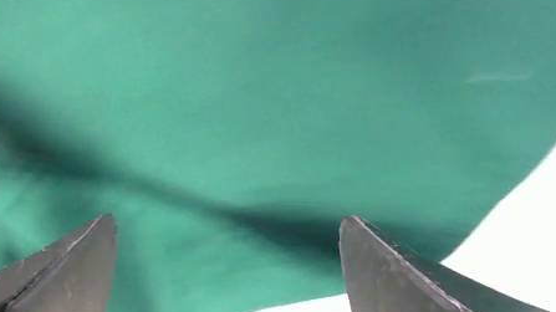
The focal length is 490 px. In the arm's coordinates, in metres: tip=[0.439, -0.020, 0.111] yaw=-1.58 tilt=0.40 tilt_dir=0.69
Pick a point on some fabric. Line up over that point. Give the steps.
Fabric: at (239, 55)
Where the gripper would land: (285, 96)
Gap right in the picture ≈ -0.022 m
Gap up in the picture ≈ 0.019 m
Picture right, in the arm's axes = (cos(yaw), sin(yaw)) = (cos(-1.58), sin(-1.58)) = (-0.009, -1.000)
Picture up, in the arm's axes = (-sin(yaw), cos(yaw)) = (1.000, -0.009)
Move = gap right × picture right + gap up × picture up = -0.022 × (-0.009, -1.000) + 0.019 × (1.000, -0.009) = (0.019, 0.022) m
Target = tip + move = (0.439, -0.020) + (0.019, 0.022) = (0.458, 0.002) m
Distance to move = √(0.019² + 0.022²) = 0.029 m
Already lined up (within 0.02 m)? 0.029 ≥ 0.02, so no
